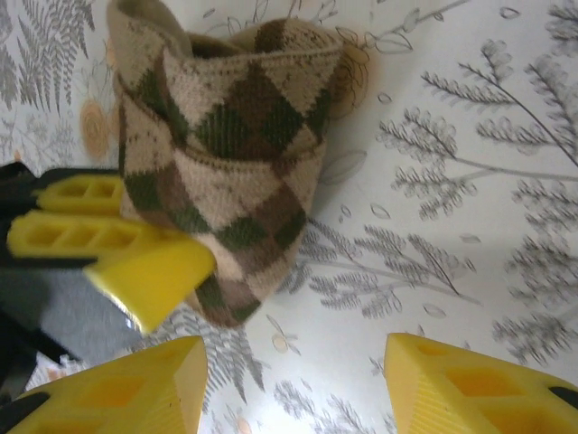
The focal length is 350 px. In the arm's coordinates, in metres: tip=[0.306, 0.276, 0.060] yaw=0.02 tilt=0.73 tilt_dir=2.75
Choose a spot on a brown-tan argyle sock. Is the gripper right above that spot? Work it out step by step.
Brown-tan argyle sock: pixel (223, 119)
Where the gripper would land: (373, 297)
Error right in the picture ≈ -0.017 m
Error up in the picture ≈ 0.059 m
Picture right, in the arm's axes = (cos(yaw), sin(yaw)) = (cos(0.02), sin(0.02)) = (1.000, 0.020)
Picture up, in the arm's axes = (-sin(yaw), cos(yaw)) = (-0.020, 1.000)
Move = error right × picture right + error up × picture up = -0.017 × (1.000, 0.020) + 0.059 × (-0.020, 1.000) = (-0.018, 0.059) m
Target = tip + move = (0.306, 0.276) + (-0.018, 0.059) = (0.288, 0.335) m
Distance to move = √((-0.018)² + 0.059²) = 0.062 m
Lined up (within 0.02 m)? 0.062 ≥ 0.02, so no
